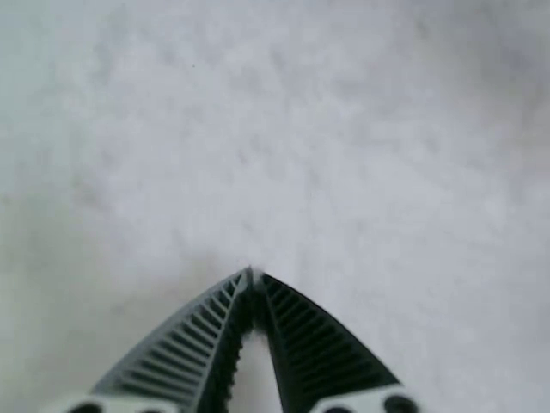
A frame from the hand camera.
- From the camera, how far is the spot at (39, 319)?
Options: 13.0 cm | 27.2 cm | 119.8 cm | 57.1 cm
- 13.0 cm
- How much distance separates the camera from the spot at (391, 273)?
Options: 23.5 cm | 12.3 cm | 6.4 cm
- 12.3 cm
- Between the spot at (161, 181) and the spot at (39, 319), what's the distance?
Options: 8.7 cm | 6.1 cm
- 6.1 cm
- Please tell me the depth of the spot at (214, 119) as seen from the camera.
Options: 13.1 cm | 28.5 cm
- 13.1 cm
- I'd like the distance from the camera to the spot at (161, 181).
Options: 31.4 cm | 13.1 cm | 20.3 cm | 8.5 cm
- 13.1 cm
